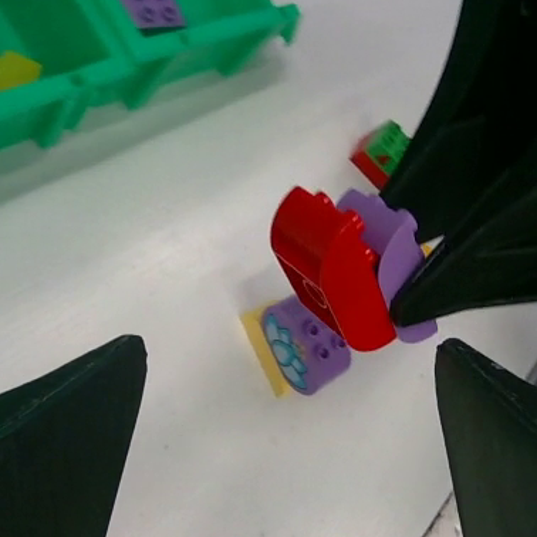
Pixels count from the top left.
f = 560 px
> With fake shallow focus locked on the nearest part of the scene, which of the purple lego @ (310, 354) or the red lego @ (320, 249) would look crisper?
The red lego
> Starting at the camera, which would the arm touch after the shorter straight move, the red lego @ (320, 249) or the purple lego @ (310, 354)?
The red lego
